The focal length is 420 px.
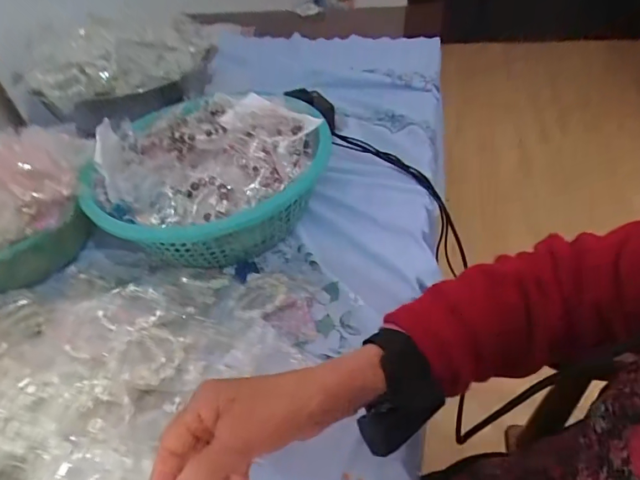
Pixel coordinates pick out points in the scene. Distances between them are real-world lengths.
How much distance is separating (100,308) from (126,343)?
0.06 meters

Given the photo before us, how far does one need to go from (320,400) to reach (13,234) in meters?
0.38

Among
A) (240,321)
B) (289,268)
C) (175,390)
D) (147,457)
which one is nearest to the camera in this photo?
(147,457)

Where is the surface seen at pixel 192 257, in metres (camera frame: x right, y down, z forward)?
(-0.142, 0.019, 0.468)

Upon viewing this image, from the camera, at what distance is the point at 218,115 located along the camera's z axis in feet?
1.85

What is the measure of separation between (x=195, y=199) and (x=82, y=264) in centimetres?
22.7

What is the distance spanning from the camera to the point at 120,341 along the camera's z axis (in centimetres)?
39.1

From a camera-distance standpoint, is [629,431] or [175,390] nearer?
[629,431]

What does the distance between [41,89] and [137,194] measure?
1.087 feet

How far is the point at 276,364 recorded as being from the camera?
1.307ft

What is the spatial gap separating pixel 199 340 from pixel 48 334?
161mm

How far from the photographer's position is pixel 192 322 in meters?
0.43

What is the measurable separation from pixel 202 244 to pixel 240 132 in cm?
15.8

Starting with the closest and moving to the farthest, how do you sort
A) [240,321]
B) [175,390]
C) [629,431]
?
1. [629,431]
2. [175,390]
3. [240,321]

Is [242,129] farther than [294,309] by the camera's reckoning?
Yes

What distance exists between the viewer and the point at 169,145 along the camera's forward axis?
49.6 centimetres

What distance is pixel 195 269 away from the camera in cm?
50.0

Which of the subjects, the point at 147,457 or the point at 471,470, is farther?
the point at 471,470

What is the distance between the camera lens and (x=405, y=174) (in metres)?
0.59

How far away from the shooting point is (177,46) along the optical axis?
73.0 centimetres

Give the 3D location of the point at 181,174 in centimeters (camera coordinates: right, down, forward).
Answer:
(-15.4, -7.3, 46.6)

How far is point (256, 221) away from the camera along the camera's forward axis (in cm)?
43.0

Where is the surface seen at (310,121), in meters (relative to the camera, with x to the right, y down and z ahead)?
(-0.012, -0.153, 0.540)
